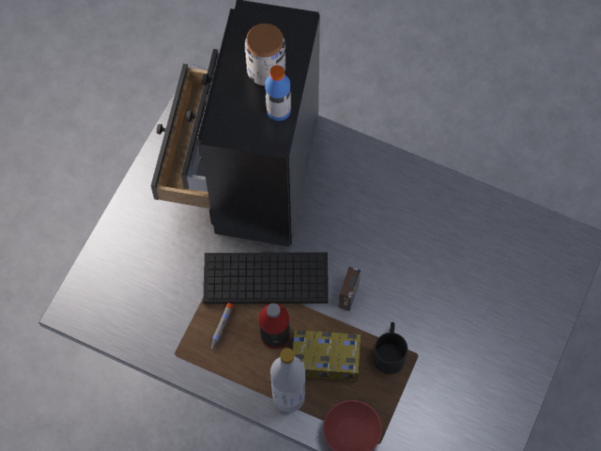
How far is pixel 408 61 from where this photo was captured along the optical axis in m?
4.13

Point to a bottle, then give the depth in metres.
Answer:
(287,381), 2.719 metres

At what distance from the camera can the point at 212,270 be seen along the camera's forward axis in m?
3.03

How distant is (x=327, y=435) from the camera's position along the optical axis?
2.85 m

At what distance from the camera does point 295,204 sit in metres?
2.99

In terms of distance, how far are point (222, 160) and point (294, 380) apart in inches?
19.79

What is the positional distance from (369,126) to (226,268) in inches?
45.37

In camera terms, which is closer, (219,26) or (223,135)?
(223,135)

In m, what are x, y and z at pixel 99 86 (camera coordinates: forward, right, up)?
(4.096, -0.659, 0.453)

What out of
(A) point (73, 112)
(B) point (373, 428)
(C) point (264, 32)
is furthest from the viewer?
(A) point (73, 112)

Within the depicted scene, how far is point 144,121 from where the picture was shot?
4041mm

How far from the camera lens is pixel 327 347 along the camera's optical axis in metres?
2.91

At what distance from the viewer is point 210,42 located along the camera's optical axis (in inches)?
163.95

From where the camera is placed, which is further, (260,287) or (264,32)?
(260,287)

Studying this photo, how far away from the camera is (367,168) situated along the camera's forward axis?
124.63 inches

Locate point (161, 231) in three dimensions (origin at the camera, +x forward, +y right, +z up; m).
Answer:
(3.096, -0.343, -0.015)

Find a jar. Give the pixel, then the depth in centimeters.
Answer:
(264, 52), 261.4 centimeters

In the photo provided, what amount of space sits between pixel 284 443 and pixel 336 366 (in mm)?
784

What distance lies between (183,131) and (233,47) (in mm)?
388
